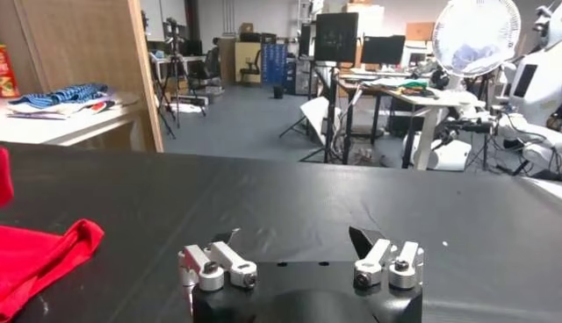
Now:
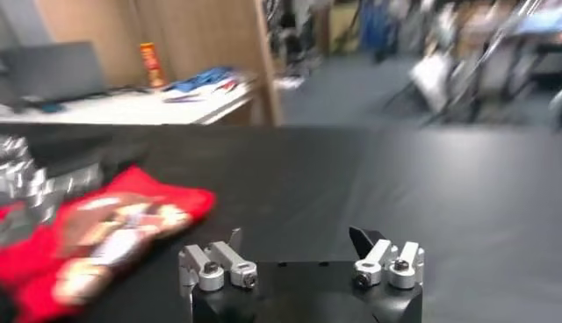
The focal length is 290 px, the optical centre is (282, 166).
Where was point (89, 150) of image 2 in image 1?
out of view
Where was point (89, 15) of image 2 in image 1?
out of view
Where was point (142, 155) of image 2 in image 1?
out of view
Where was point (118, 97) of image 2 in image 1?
out of view
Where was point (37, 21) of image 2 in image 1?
out of view
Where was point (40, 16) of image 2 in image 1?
out of view
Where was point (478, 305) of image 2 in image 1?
hidden
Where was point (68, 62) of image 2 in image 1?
out of view
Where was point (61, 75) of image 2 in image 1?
out of view
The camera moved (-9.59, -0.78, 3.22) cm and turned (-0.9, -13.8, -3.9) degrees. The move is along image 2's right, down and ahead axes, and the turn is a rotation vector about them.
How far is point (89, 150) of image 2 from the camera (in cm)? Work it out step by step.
Match in image 1: out of view, so can't triangulate
Depth by eye ≈ 65.0 cm
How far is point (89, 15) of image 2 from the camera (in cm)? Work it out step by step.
Match in image 1: out of view, so can't triangulate
Depth by eye ≈ 167.7 cm
